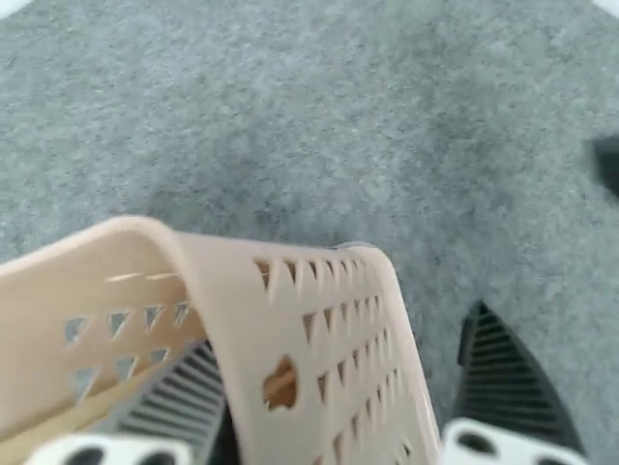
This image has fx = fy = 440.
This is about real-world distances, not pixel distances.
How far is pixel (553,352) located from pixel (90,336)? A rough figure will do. Approximately 25 cm
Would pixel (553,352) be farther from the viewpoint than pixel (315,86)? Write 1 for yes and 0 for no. 0
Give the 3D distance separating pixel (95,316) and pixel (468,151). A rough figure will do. Approximately 26 cm
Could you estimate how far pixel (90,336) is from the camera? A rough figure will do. Approximately 14 cm
